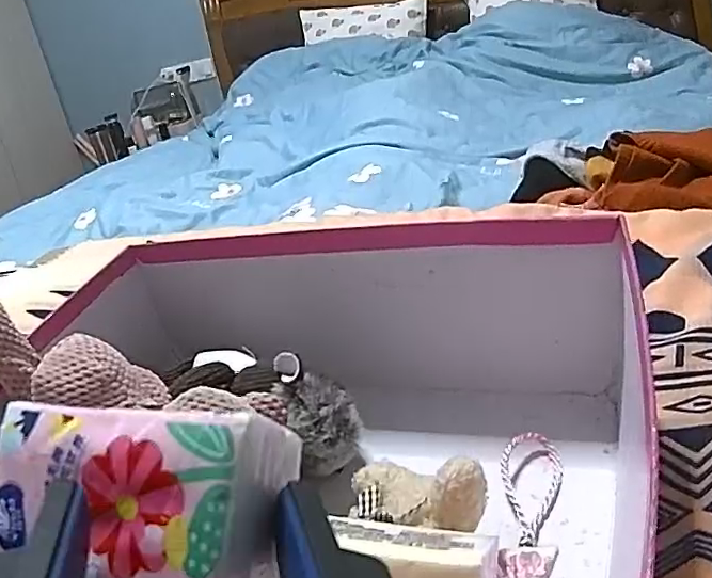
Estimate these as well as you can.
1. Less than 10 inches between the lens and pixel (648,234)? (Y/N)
N
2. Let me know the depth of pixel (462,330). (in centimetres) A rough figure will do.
Approximately 34 centimetres.
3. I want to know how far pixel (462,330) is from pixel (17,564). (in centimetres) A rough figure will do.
The distance is about 28 centimetres.
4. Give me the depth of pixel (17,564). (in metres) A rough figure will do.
About 0.08 metres.
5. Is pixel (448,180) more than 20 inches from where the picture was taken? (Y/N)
Y
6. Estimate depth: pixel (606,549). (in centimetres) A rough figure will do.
It's roughly 25 centimetres from the lens.
